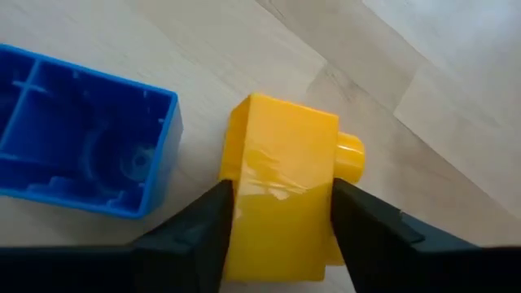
How far would my fingertips travel in a straight line to get to the yellow block @ (281, 199), in inches?
0.6 inches
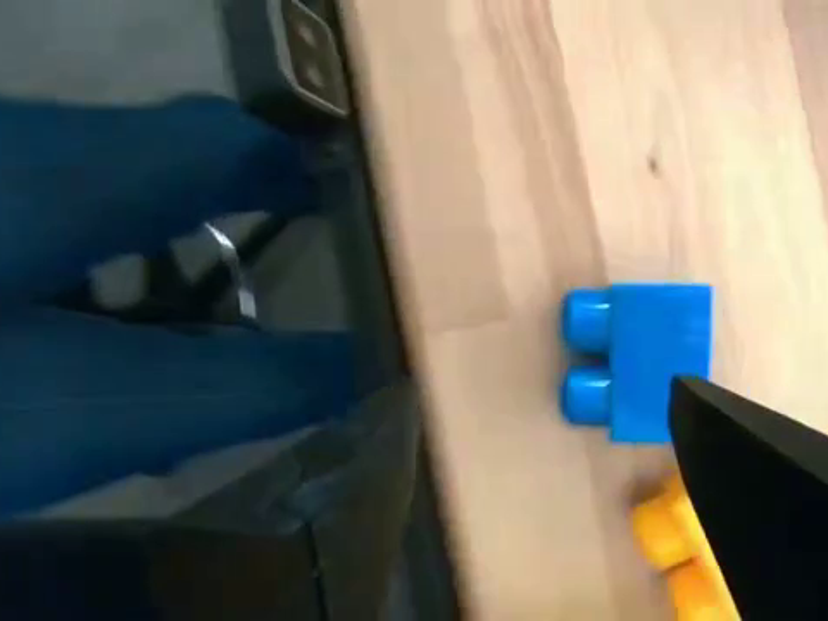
How far would my fingertips travel in a straight line to get to the yellow block @ (675, 535)?
A: 5.7 inches
B: 3.1 inches
A
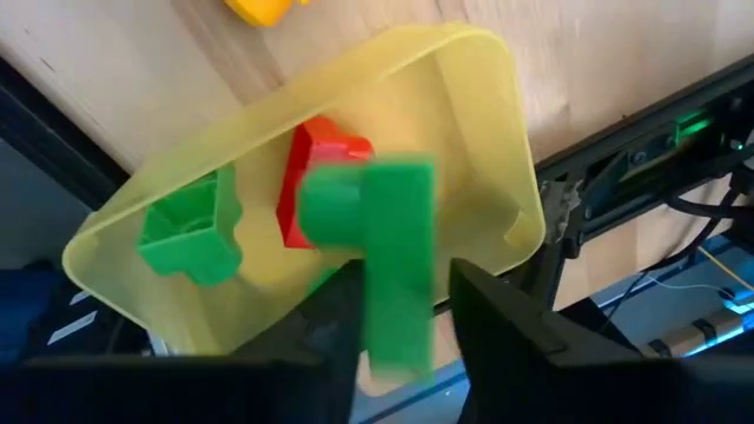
How far would my fingertips travel in a straight line to get to the blurred green block @ (384, 259), in inches?
0.5 inches
